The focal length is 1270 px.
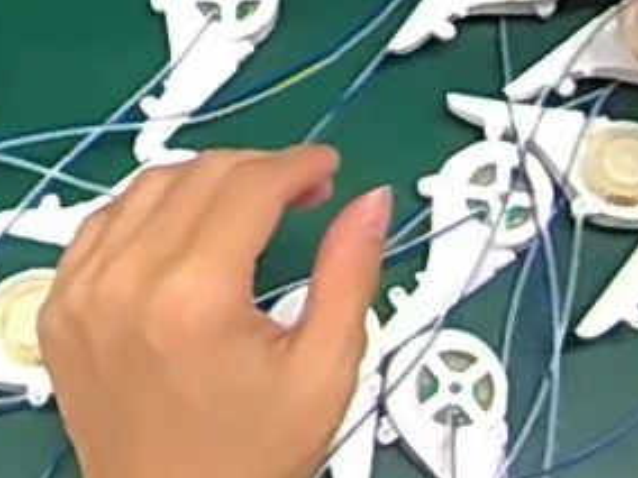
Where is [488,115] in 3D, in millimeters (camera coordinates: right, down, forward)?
(68, -49, 502)

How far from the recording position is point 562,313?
0.47 metres

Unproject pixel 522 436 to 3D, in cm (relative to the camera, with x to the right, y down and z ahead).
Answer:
(7.3, 7.1, 45.9)

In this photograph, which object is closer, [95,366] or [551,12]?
[95,366]

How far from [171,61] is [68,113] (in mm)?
46

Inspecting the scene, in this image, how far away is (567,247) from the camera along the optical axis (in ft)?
1.56

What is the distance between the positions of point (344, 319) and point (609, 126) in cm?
18.3

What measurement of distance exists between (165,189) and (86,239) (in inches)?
1.10

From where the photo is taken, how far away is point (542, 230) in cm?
47.9

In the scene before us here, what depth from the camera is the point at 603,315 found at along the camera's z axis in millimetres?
466

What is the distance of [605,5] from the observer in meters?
0.52

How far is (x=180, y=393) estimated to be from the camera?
342mm

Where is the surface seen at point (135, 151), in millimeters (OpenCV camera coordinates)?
(-72, -35, 504)

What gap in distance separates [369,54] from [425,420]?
151 mm

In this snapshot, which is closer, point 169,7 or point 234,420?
point 234,420

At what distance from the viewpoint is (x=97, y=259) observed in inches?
14.24

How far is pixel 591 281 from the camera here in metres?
0.47

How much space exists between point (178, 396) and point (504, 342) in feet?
0.56

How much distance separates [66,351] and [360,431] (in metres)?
0.14

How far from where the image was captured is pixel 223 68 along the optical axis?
1.691 feet

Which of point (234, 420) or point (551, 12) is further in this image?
point (551, 12)
